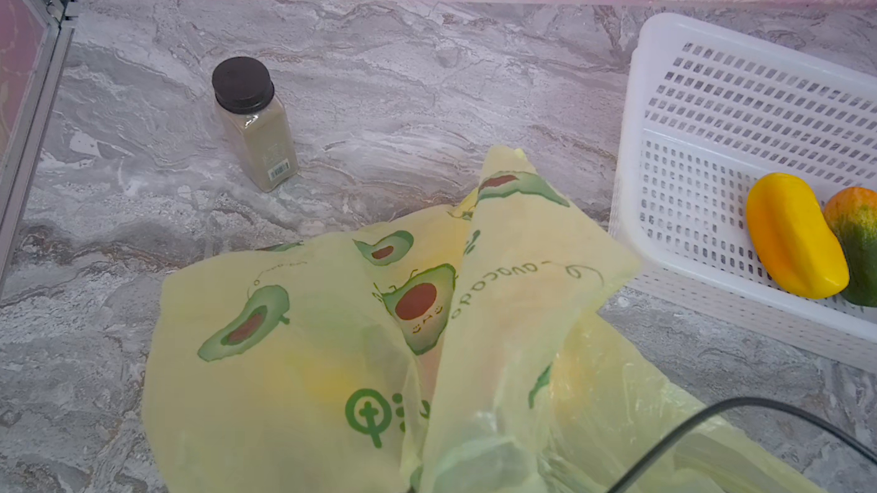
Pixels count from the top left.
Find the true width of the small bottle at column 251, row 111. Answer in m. It's about 0.047 metres across.
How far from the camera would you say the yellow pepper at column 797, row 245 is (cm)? It's about 38.5 centimetres away.
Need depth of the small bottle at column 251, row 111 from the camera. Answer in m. Depth: 0.320 metres.
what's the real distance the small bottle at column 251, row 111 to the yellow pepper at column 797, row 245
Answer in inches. Looks like 19.3 inches.
